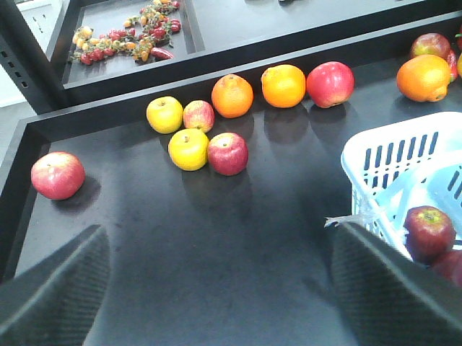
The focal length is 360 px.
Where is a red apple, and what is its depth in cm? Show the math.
Location: (58, 172)
Opposite edges: (58, 151), (58, 199)
Span in pixels = 199 − 151 = 48 px
Real span ≈ 9.1 cm
Distance = focal length × real span ÷ span in pixels = 360 × 9.1 ÷ 48 = 68.2 cm
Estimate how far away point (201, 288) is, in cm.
53.5
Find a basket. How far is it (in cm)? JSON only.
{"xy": [406, 156], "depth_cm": 52.5}
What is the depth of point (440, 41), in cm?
74.1
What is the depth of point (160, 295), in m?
0.539
